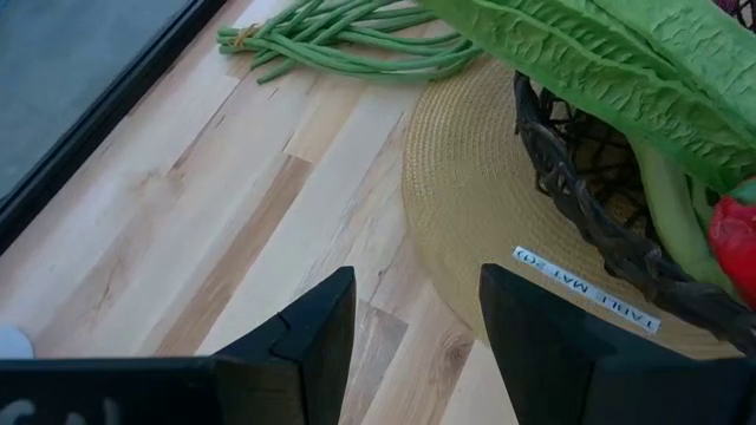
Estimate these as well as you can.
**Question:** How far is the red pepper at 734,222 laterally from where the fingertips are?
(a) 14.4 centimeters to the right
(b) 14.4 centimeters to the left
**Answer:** a

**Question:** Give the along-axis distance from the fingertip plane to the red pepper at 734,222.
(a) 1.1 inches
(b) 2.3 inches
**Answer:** b

